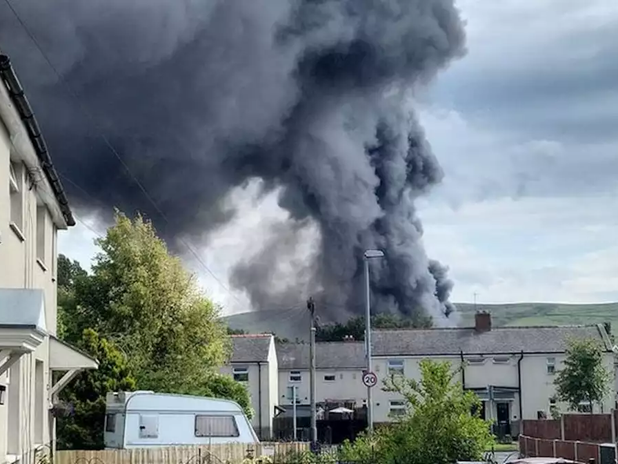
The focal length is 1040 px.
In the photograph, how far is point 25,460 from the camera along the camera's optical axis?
17.7 meters

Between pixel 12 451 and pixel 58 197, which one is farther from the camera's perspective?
pixel 58 197

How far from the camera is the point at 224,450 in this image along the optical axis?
28362 mm

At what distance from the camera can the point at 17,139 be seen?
1512 cm

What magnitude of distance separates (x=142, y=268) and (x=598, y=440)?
66.7 feet

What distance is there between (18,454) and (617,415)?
2290 centimetres

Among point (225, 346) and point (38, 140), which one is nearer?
point (38, 140)

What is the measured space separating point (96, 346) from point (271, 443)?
8281 mm

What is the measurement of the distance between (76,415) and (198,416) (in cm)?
587

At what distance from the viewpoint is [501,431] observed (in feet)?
221

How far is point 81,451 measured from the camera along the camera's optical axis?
2681 cm

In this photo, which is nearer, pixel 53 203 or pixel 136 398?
pixel 53 203

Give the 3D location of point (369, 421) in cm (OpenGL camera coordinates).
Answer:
(203, -639, -3523)

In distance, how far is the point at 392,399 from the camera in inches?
2774

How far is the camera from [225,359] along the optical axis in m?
45.9

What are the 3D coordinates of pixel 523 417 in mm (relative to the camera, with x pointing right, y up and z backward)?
(13925, -12004, -67772)

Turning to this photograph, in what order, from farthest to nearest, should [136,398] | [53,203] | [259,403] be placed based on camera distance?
[259,403] > [136,398] > [53,203]

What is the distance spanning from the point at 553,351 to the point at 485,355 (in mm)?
4402

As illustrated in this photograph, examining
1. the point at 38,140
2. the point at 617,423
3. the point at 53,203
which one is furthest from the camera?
the point at 617,423

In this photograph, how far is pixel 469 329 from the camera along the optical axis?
239 ft

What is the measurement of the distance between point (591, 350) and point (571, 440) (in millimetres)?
24689

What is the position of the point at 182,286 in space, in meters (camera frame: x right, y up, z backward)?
(-5.41, -2.34, -44.59)

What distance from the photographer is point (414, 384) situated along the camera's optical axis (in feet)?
83.2
